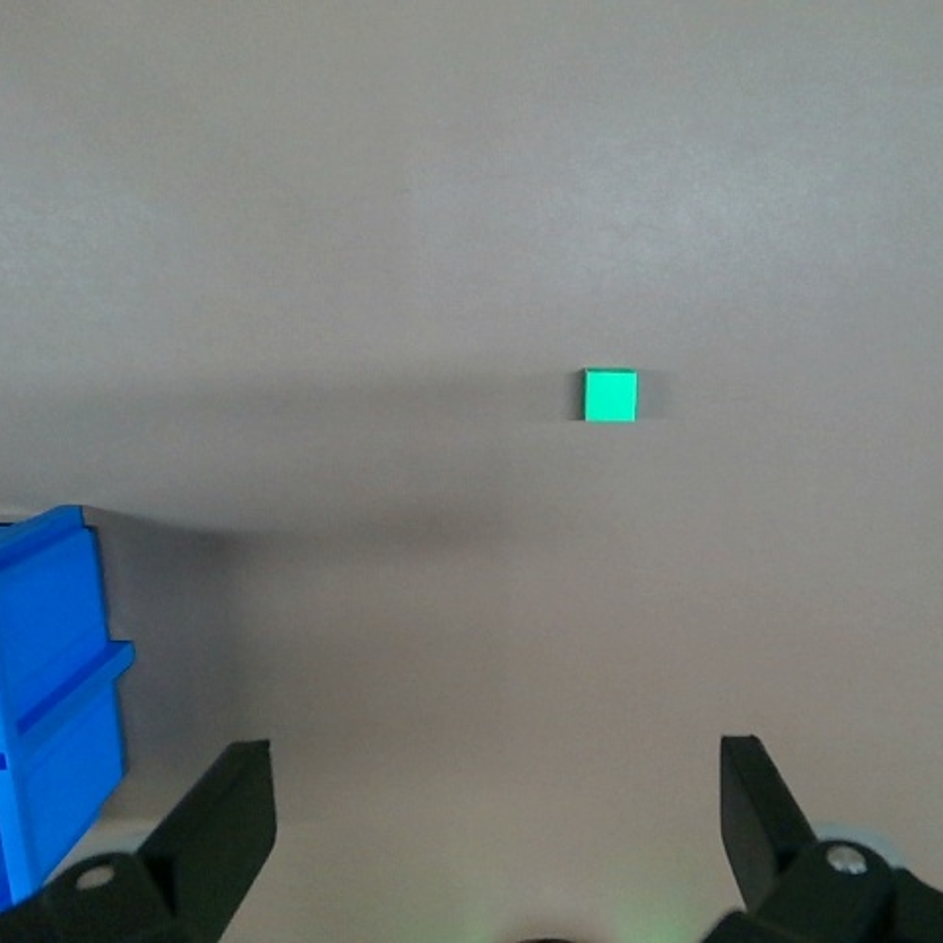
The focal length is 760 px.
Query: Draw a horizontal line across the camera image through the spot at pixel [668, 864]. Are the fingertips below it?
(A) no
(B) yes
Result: (A) no
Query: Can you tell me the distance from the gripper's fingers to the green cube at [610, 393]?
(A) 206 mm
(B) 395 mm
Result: (B) 395 mm
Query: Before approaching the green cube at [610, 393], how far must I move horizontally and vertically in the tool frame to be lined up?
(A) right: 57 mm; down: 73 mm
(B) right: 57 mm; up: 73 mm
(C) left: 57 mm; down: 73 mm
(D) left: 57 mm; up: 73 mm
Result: (B) right: 57 mm; up: 73 mm
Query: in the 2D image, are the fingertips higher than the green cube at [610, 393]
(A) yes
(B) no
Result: (B) no
